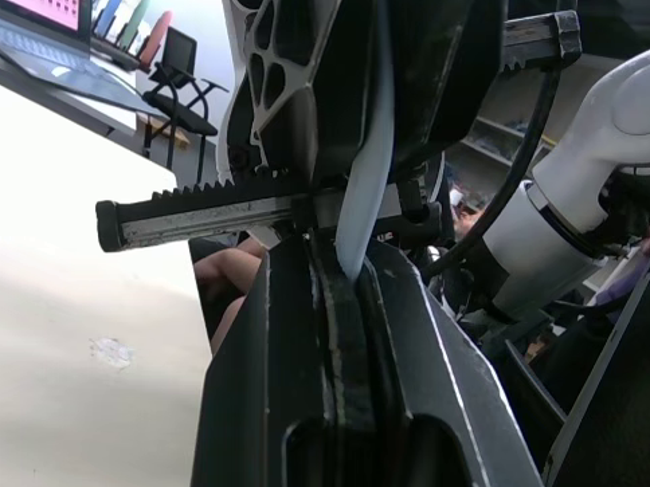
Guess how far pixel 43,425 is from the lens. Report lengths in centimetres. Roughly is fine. It's 22 centimetres away.
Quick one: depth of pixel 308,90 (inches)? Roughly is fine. It's about 3 inches away.
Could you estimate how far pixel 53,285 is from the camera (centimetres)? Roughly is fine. That's 31 centimetres.
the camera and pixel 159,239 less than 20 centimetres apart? yes
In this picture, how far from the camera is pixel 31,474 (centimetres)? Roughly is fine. Around 20 centimetres.
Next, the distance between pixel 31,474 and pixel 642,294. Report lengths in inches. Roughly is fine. About 10 inches, straight-line.
